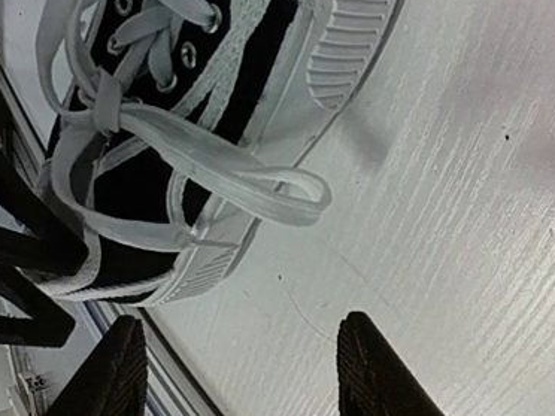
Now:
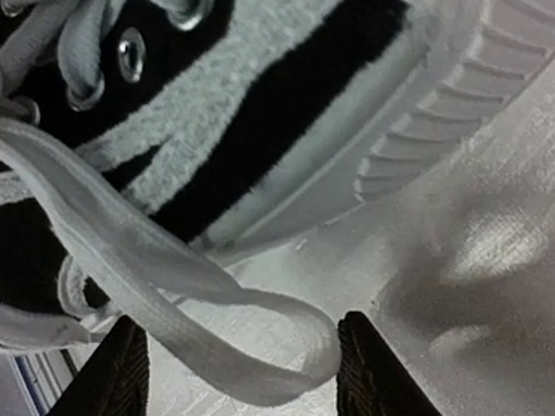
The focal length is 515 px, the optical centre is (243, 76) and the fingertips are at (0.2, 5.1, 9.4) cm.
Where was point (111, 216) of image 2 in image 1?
[193, 136]
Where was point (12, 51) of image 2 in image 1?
[123, 70]
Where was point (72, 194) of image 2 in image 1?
[170, 130]
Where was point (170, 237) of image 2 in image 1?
[225, 140]
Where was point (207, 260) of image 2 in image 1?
[248, 153]
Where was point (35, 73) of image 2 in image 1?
[136, 82]
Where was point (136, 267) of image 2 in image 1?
[210, 158]
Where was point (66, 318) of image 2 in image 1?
[180, 226]
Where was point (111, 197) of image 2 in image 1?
[191, 126]
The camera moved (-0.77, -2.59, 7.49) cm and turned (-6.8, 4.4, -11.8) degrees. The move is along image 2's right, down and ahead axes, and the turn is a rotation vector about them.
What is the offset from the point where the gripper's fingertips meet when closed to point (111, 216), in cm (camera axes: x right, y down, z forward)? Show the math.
Match in image 1: (193, 136)
Lens distortion: small
Corrected for the turn = (193, 136) rotated by (6.8, -4.4, 11.8) degrees = (148, 60)
Shift in y = 60 − 216 = -156 px
Pixels from centre = 60 − 76 = -16 px
Depth = (focal length × move down − pixels from centre × move ahead) ÷ shift = (515 × (-2.59) − (-16) × 7.49) ÷ (-156) = (-1333.85 − (-119.84)) ÷ (-156) = -1214.01 ÷ (-156) = 7.8 cm
Right of the camera = (x − centre x) × depth ÷ focal length = (111 − 243) × 7.8 ÷ 515 = -2.0 cm
Down from the camera = (y − centre y) × depth ÷ focal length = (216 − 76) × 7.8 ÷ 515 = 2.1 cm
Offset = (right, down, depth) − fingertips = (-2.0, 2.1, 7.8) − (0.2, 5.1, 9.4) = (-2.2, -3.0, -1.6) cm
Between the fingers? no
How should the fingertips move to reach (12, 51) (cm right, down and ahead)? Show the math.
Match in image 1: (123, 70)
Lens distortion: too large to triangulate
Depth by eye ≈ 8.3 cm
Right of the camera ≈ -4.0 cm
Down from the camera ≈ -0.4 cm
Offset = (right, down, depth) − fingertips = (-4.0, -0.4, 8.3) − (0.2, 5.1, 9.4) = (-4.2, -5.5, -1.1) cm
Between the fingers? no
